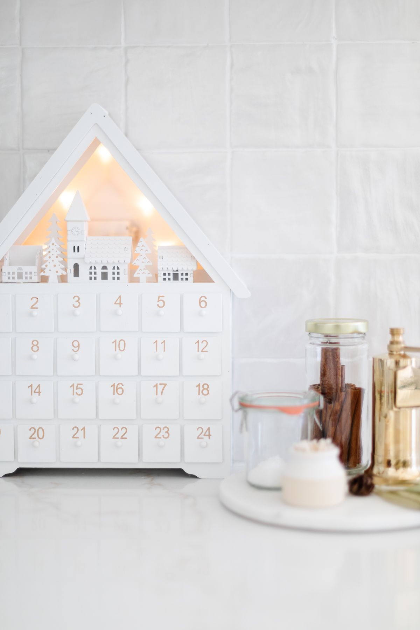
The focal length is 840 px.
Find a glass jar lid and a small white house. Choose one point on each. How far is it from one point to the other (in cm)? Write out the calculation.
Glass jar lid: pixel (279, 401), depth ≈ 70.5 cm
Small white house: pixel (93, 250), depth ≈ 80.5 cm
Difference across the image ≈ 21.7 cm
Depth difference = 80.5 − 70.5 = 10.0 cm
Straight-line distance = √(difference across the image² + depth difference²) = √(21.7² + 10.0²) = 23.9 cm
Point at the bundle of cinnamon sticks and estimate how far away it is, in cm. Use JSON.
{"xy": [339, 409], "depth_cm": 73.0}
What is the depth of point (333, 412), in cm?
73.1
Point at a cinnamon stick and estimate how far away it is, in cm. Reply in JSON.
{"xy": [356, 433], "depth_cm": 73.7}
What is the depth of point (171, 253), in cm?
80.8
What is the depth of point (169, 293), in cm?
79.7
